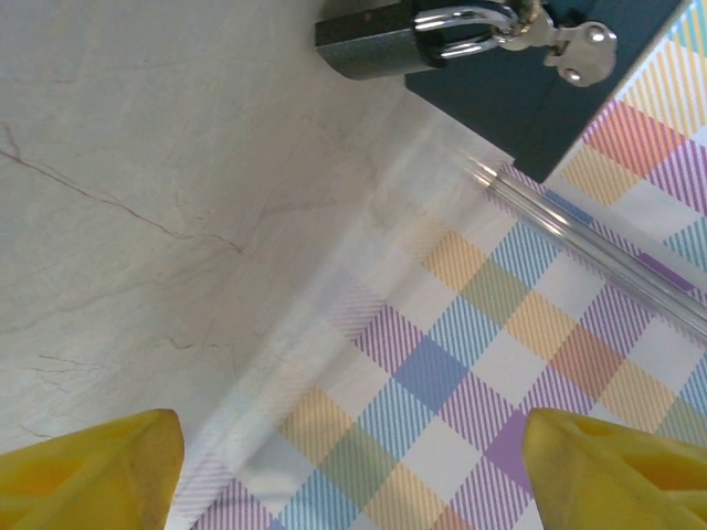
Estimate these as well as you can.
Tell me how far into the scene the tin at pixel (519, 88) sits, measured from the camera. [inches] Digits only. 5.4
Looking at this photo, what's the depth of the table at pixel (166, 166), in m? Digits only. 0.110
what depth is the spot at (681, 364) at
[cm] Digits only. 67.6
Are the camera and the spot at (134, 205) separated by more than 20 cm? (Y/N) N
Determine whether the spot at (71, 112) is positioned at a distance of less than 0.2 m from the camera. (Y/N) Y
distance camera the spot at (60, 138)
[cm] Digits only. 8.3
